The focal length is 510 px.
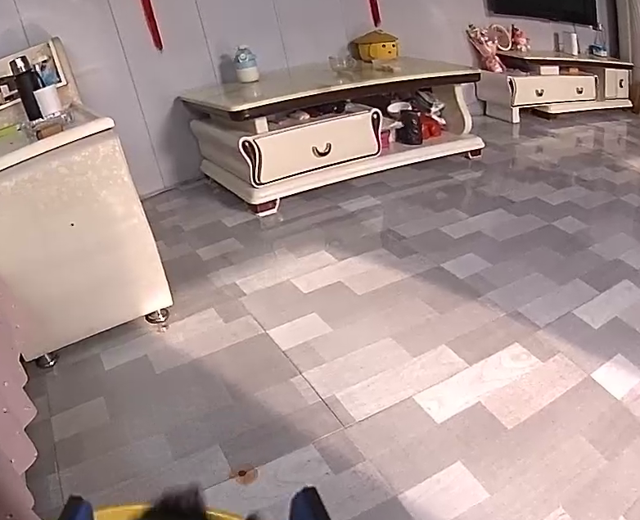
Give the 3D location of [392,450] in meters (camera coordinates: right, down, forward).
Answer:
(0.152, 0.358, 0.925)

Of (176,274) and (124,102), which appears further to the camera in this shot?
(124,102)

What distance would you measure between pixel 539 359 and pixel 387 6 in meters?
2.308

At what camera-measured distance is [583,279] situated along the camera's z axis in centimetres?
144.3

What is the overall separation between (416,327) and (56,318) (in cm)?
94.7

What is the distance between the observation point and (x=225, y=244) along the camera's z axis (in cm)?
179.0

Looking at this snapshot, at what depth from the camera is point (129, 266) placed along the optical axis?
1263 millimetres

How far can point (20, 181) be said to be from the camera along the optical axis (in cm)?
105.7

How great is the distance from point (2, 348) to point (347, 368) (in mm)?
762

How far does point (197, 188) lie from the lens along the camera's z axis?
7.738 feet

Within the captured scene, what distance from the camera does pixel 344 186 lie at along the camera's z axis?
219.0cm

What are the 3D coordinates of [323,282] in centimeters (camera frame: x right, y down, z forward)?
(1.1, 6.5, 150.4)

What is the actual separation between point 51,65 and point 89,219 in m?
1.008

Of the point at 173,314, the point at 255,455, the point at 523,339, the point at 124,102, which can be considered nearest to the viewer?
the point at 255,455

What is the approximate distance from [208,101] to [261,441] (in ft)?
4.925

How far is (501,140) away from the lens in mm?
2751

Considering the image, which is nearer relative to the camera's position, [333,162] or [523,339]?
[523,339]

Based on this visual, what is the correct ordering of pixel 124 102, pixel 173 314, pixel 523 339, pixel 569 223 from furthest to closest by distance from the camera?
pixel 124 102 → pixel 569 223 → pixel 173 314 → pixel 523 339

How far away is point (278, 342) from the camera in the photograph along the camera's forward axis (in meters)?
1.258

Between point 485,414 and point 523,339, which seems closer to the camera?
point 485,414

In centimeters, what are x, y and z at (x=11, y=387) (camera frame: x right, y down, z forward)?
(-58.6, 22.7, 80.7)

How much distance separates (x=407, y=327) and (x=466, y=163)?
55.22 inches

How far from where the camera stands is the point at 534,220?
1.810 m
